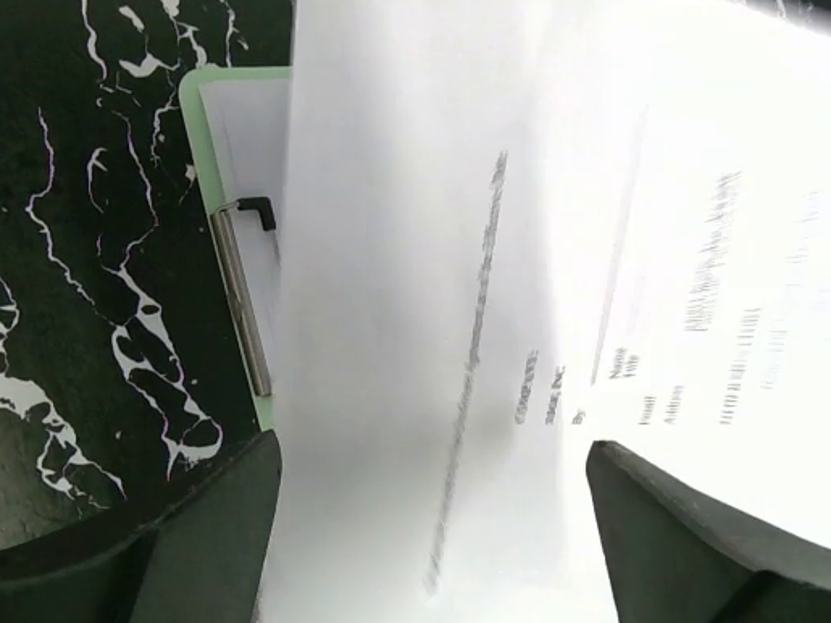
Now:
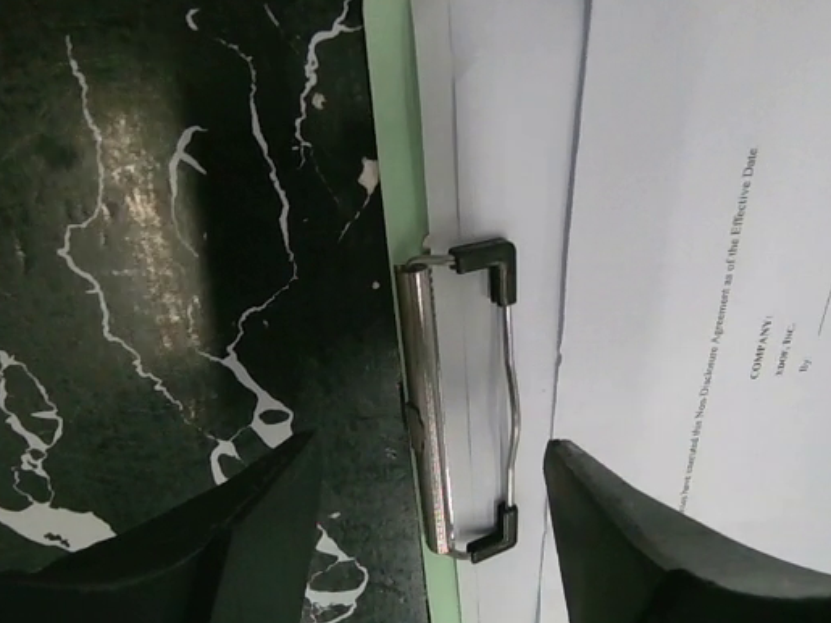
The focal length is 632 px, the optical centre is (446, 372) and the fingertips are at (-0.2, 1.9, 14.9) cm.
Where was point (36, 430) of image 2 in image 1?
[1, 318]
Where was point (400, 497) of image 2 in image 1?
[233, 365]
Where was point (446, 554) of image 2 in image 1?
[267, 395]
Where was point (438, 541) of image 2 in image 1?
[260, 387]
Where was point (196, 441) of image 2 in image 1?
[102, 326]
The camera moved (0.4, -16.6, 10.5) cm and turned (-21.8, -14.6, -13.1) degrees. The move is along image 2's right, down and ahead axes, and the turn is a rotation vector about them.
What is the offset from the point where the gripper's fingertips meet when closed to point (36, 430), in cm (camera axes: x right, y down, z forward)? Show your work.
Same point in image 1: (1, 318)
Lens distortion: small
With the camera's turn undone = (1, 318) rotated by (21.8, 14.6, 13.1) degrees = (218, -5)
Parallax in y = -5 - 430 = -435 px
Pixels from centre = -5 - 372 = -377 px
Depth = (focal length * move down - pixels from centre * move ahead) / parallax = (632 * (-16.6) - (-377) * 10.5) / (-435) = (-10491.2 - (-3958.5)) / (-435) = -6532.7 / (-435) = 15.0 cm
Right of the camera: about -9.9 cm
Down from the camera: about 1.4 cm
From the fingertips = (right, down, depth) - fingertips = (-9.9, 1.4, 15.0) - (-0.2, 1.9, 14.9) = (-9.7, -0.5, 0.1) cm
Would the fingertips close on that exact spot? no
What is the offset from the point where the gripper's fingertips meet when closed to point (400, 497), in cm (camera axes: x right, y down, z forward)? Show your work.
Same point in image 1: (233, 365)
Lens distortion: small
With the camera's turn undone = (233, 365) rotated by (21.8, 14.6, 13.1) degrees = (427, 86)
Parallax in y = 86 - 497 = -411 px
Pixels from centre = 86 - 372 = -286 px
Depth = (focal length * move down - pixels from centre * move ahead) / parallax = (632 * (-16.6) - (-286) * 10.5) / (-411) = (-10491.2 - (-3003)) / (-411) = -7488.2 / (-411) = 18.2 cm
Right of the camera = (x - centre x) * depth / focal length = (400 - 446) * 18.2 / 632 = -1.3 cm
Down from the camera = (y - centre y) * depth / focal length = (497 - 372) * 18.2 / 632 = 3.6 cm
From the fingertips = (right, down, depth) - fingertips = (-1.3, 3.6, 18.2) - (-0.2, 1.9, 14.9) = (-1.1, 1.7, 3.3) cm
Would the fingertips close on that exact spot? no
